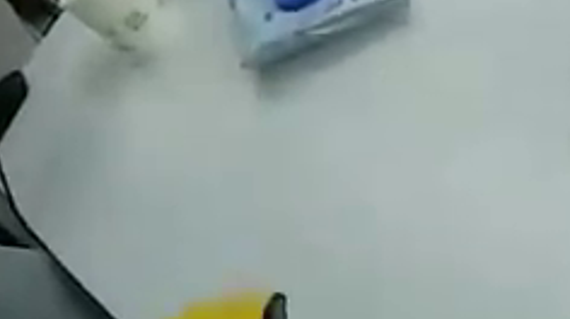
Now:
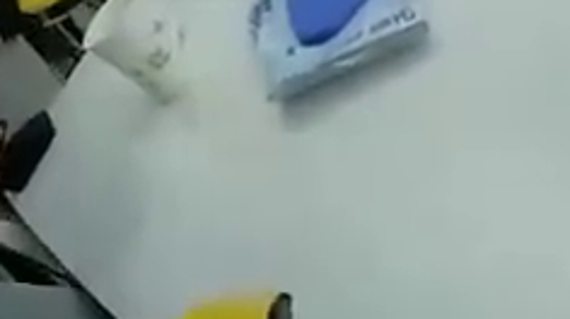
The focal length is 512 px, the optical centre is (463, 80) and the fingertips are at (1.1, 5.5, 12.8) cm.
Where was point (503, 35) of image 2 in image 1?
[487, 11]
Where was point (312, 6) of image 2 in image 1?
out of view
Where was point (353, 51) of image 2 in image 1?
[333, 20]
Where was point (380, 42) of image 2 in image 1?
[360, 11]
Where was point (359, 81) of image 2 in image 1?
[338, 51]
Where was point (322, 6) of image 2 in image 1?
out of view
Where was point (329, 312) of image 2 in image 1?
[306, 293]
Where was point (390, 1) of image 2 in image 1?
out of view
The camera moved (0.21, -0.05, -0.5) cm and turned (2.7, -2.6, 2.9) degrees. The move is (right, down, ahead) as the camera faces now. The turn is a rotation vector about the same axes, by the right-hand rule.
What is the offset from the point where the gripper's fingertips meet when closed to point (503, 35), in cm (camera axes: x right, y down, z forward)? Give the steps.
Same point in image 1: (487, 11)
Lens distortion: small
Without the rotation = (487, 11) rotated by (-2.7, 2.6, -2.9) degrees = (507, 34)
Parallax in x = 507 - 503 = 4 px, too small to triangulate
Estimated depth ≈ 27.3 cm
Right of the camera = (x - centre x) · depth / focal length = (503 - 463) · 27.3 / 512 = 2.1 cm
Down from the camera = (y - centre y) · depth / focal length = (35 - 80) · 27.3 / 512 = -2.4 cm
From the fingertips = (right, down, depth) - fingertips = (2.1, -2.4, 27.3) - (1.1, 5.5, 12.8) = (1.0, -7.9, 14.5) cm
Would closing now pinch that exact spot? no
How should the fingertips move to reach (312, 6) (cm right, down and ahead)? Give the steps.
Same point in image 1: out of view, so can't triangulate
Estimated depth ≈ 34.2 cm
Right of the camera ≈ -10.5 cm
Down from the camera ≈ -5.1 cm
From the fingertips = (right, down, depth) - fingertips = (-10.5, -5.1, 34.2) - (1.1, 5.5, 12.8) = (-11.6, -10.6, 21.4) cm
Would closing now pinch that exact spot? no
